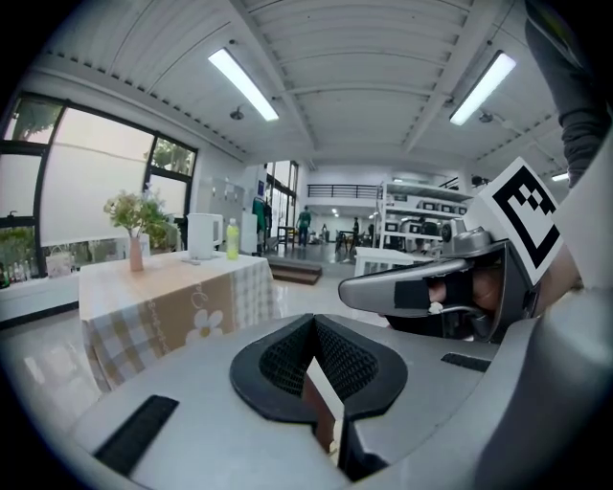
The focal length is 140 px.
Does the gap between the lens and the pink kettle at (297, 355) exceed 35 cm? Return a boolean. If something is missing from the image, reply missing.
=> missing
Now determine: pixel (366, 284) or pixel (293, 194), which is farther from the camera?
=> Pixel (293, 194).
